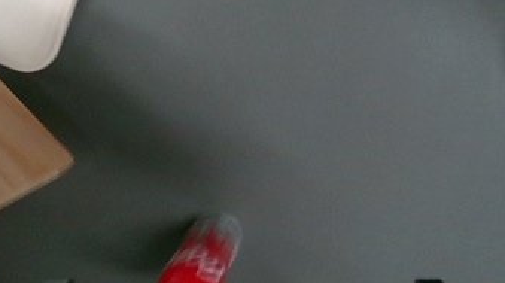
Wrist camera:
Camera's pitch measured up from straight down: 15°
